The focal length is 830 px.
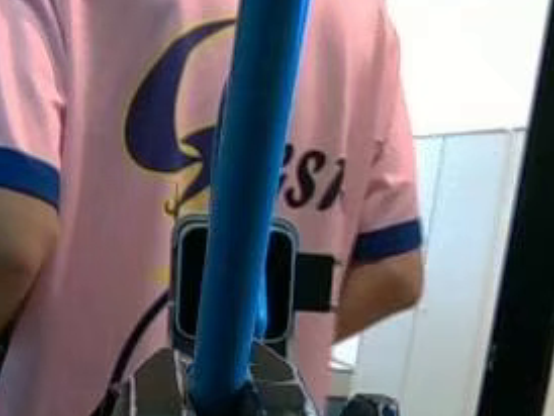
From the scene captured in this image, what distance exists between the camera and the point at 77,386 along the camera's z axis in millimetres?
706

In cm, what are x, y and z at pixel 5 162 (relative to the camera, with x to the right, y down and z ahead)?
(-22.9, -3.9, 67.1)

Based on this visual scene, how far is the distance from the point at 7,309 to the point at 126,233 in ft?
0.413

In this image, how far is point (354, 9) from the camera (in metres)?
0.891

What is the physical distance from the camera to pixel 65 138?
71.7cm

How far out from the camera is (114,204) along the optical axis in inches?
28.41

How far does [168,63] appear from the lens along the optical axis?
2.427 ft

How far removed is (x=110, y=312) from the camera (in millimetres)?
714

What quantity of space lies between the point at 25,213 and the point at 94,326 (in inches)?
4.65

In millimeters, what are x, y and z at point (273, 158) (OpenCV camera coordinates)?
(-1, -5, 83)

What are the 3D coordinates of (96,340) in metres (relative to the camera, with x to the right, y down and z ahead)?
(-0.161, 0.117, 0.710)

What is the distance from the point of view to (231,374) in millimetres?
88

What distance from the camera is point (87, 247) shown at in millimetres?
713

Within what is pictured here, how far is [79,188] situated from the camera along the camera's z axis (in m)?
0.718
